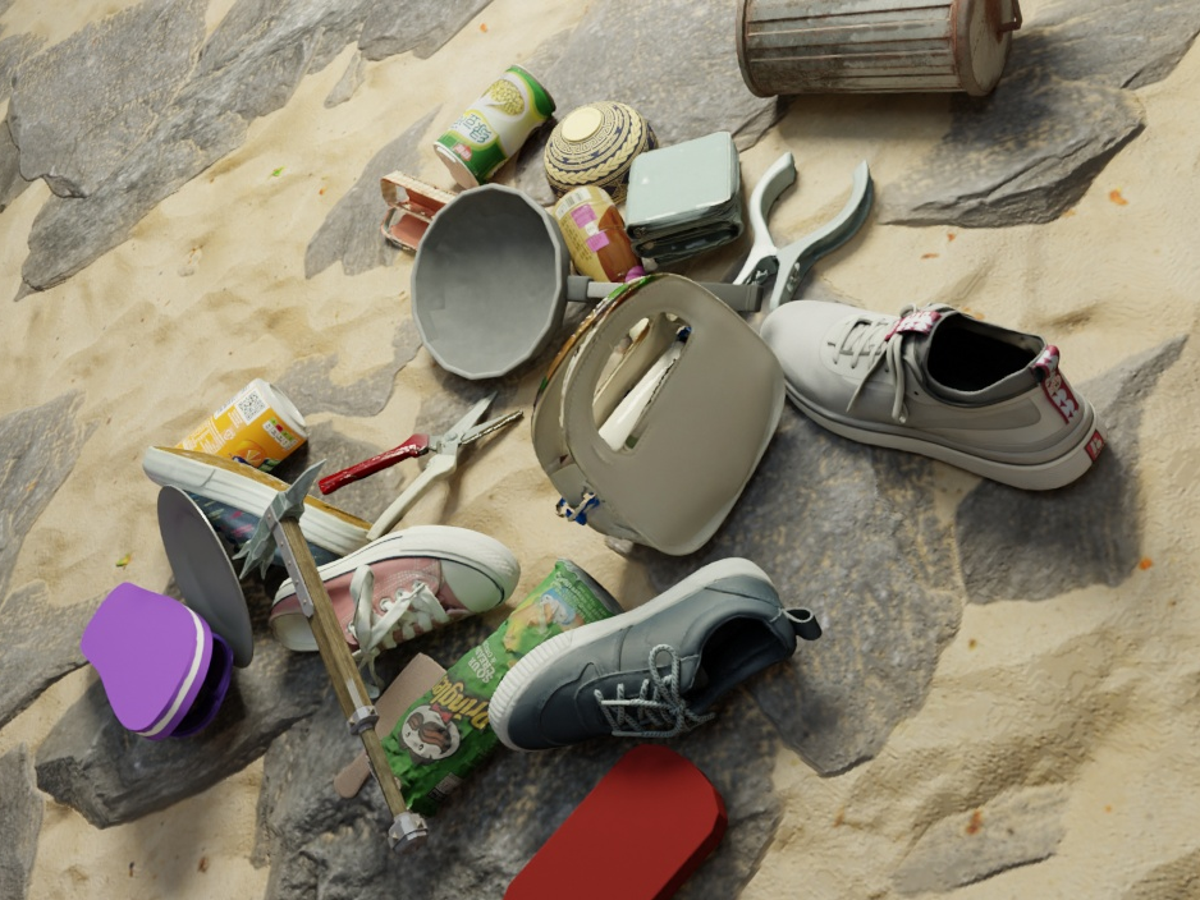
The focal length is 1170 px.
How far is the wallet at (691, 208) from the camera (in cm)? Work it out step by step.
Opposite edges: (624, 217), (741, 184)
Actual span across the line of sight ≈ 10.9 cm
Span in pixels = sqrt((741 - 624)^2 + (217 - 184)^2) = 122 px
Depth = focal length * actual span / span in pixels = 1170 * 10.9 / 122 = 104.5 cm
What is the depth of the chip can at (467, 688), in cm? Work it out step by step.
Opposite edges: (595, 581), (399, 784)
Actual span across the line of sight ≈ 21.6 cm
Span in pixels = sqrt((595 - 399)^2 + (784 - 581)^2) = 282 px
Depth = focal length * actual span / span in pixels = 1170 * 21.6 / 282 = 89.6 cm
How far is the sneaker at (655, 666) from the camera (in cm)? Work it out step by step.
Opposite edges: (508, 748), (804, 609)
Actual span across the line of sight ≈ 23.0 cm
Span in pixels = sqrt((804 - 508)^2 + (748 - 609)^2) = 327 px
Depth = focal length * actual span / span in pixels = 1170 * 23.0 / 327 = 82.3 cm
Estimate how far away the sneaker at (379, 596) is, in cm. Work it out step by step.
Opposite edges: (282, 645), (501, 542)
Actual span across the line of sight ≈ 20.0 cm
Span in pixels = sqrt((501 - 282)^2 + (645 - 542)^2) = 242 px
Depth = focal length * actual span / span in pixels = 1170 * 20.0 / 242 = 96.7 cm
